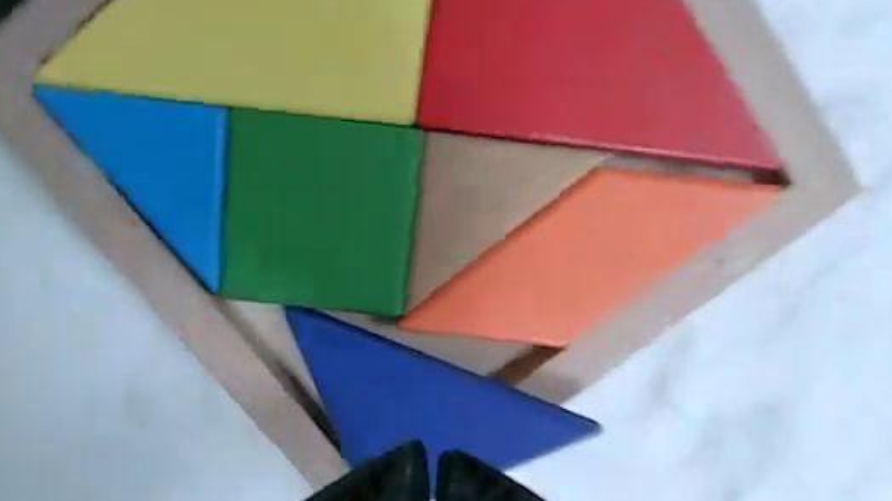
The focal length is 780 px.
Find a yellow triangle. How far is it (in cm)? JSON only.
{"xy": [264, 23], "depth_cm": 14.5}
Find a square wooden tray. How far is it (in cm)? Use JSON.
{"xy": [125, 264], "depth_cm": 16.1}
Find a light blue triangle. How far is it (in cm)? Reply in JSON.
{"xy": [151, 154], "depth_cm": 15.2}
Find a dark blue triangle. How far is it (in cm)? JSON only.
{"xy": [425, 400], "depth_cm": 16.6}
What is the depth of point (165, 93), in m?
0.149
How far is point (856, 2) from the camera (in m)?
0.154
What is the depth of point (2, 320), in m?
0.169
